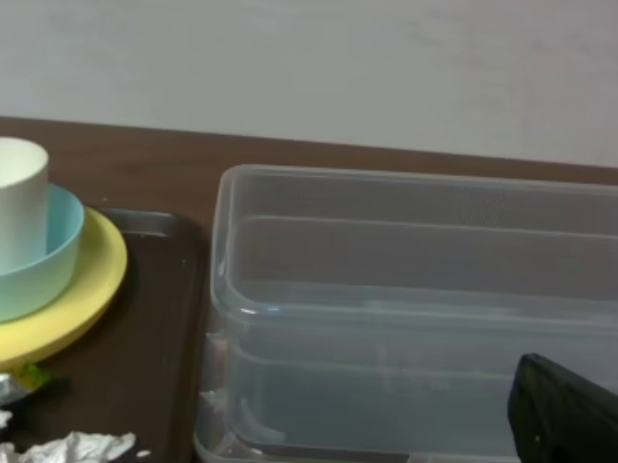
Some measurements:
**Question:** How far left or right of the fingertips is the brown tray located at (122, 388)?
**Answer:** 2.5 in to the left

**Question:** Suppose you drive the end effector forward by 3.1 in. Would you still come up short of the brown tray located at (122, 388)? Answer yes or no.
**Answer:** yes

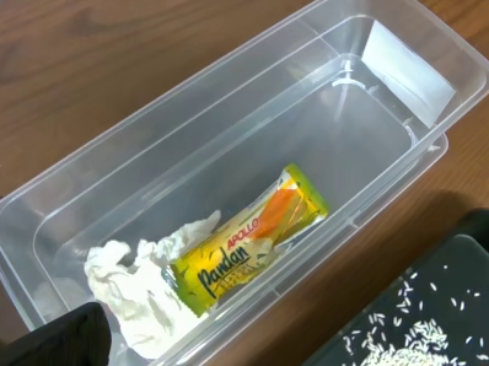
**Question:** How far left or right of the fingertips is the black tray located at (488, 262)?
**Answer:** 6.0 in to the right

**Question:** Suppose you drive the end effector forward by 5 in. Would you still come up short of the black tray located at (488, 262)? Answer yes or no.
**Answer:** yes

